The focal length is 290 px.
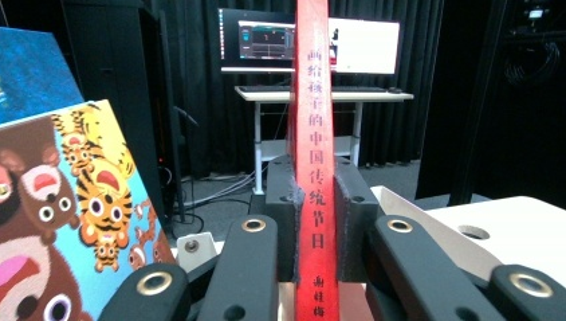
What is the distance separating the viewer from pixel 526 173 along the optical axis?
4.712 feet

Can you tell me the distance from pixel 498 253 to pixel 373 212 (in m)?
0.501

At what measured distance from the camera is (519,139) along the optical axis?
144.5 cm

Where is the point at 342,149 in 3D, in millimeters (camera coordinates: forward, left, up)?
(2284, -467, 84)

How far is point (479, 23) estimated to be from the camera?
4.812 ft

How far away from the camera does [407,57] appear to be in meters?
2.728

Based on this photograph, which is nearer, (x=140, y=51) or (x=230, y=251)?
(x=230, y=251)

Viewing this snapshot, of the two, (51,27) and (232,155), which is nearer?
(51,27)

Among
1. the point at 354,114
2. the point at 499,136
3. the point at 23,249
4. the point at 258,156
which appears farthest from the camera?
the point at 354,114

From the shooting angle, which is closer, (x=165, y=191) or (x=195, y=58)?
(x=165, y=191)

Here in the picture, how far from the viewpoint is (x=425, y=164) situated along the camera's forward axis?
1.691 m

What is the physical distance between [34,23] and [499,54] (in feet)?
6.826

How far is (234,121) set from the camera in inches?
91.25

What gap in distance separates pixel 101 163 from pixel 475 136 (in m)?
1.800

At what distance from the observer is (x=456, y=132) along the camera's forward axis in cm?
163.6

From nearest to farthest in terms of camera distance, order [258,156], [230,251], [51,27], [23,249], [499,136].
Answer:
[230,251]
[23,249]
[51,27]
[499,136]
[258,156]

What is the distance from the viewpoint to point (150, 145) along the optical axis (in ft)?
4.471

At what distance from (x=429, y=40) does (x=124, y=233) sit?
3210 mm

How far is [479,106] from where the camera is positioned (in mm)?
1511

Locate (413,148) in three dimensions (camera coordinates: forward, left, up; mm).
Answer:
(2953, -1329, 123)

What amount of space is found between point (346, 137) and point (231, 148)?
0.928 metres

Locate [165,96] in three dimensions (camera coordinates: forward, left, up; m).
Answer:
(1.385, 0.560, 0.307)

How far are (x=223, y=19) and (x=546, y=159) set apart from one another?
1843 millimetres
